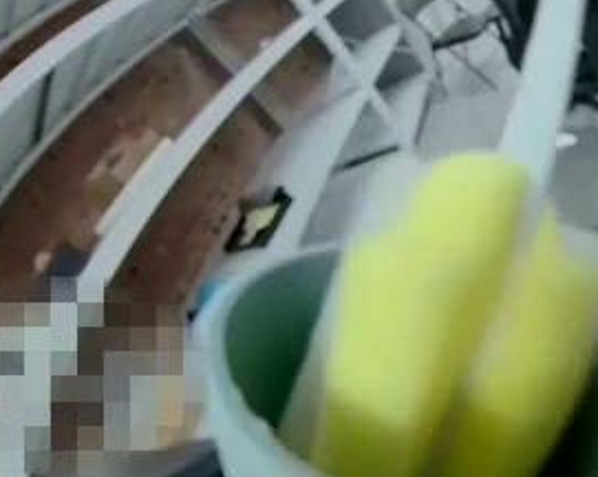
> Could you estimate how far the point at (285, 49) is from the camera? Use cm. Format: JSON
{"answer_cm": 125}
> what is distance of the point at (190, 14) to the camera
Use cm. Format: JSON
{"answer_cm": 164}
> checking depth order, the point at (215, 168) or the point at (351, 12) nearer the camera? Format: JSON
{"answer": "point at (215, 168)"}
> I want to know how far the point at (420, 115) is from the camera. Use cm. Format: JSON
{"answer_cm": 202}
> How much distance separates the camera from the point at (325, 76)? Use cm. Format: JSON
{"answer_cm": 240}
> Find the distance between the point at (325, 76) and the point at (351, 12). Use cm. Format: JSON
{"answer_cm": 51}
